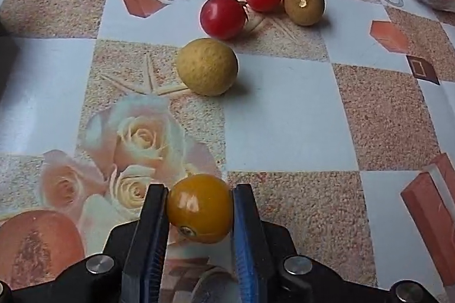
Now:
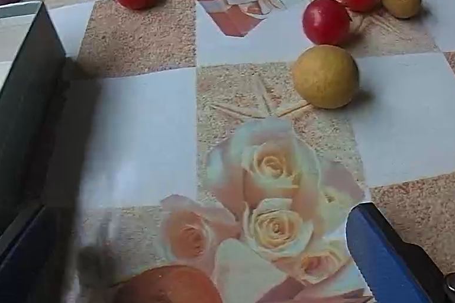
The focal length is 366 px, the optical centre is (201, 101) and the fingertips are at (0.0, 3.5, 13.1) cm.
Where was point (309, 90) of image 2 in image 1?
[187, 76]
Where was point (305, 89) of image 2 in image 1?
[184, 74]
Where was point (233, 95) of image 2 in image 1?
[123, 69]
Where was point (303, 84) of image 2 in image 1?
[183, 70]
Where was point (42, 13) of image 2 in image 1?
out of view
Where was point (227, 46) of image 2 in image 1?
[128, 24]
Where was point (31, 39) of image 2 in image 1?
out of view
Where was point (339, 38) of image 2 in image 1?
[232, 34]
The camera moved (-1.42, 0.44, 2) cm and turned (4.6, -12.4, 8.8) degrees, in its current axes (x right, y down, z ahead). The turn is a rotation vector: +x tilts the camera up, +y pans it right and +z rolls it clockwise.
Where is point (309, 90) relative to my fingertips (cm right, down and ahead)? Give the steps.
Same point in image 1: (187, 76)
Lens distortion: small
Corrected for the turn = (187, 76) rotated by (-4.6, 12.4, -8.8) degrees = (265, 102)
Shift in x = 265 − 309 = -44 px
Pixels from centre = 265 − 201 = 64 px
Depth = (focal length × move right − pixels from centre × move ahead) / shift = (366 × (-1.42) − 64 × 2) / (-44) = (-519.72 − 128) / (-44) = -647.72 / (-44) = 14.7 cm
Right of the camera ≈ 4.5 cm
Down from the camera ≈ -0.5 cm
Offset = (right, down, depth) − fingertips = (4.5, -0.5, 14.7) − (0.0, 3.5, 13.1) = (4.5, -4.0, 1.6) cm
Would the fingertips close on that exact spot? no
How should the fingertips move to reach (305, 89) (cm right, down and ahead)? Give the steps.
Same point in image 1: (184, 74)
Lens distortion: small
Corrected for the turn = (184, 74) rotated by (-4.6, 12.4, -8.8) degrees = (262, 100)
Shift in x = 262 − 305 = -43 px
Pixels from centre = 262 − 201 = 61 px
Depth = (focal length × move right − pixels from centre × move ahead) / shift = (366 × (-1.42) − 61 × 2) / (-43) = (-519.72 − 122) / (-43) = -641.72 / (-43) = 14.9 cm
Right of the camera ≈ 4.4 cm
Down from the camera ≈ -0.5 cm
Offset = (right, down, depth) − fingertips = (4.4, -0.5, 14.9) − (0.0, 3.5, 13.1) = (4.4, -4.0, 1.8) cm
Would the fingertips close on that exact spot? no
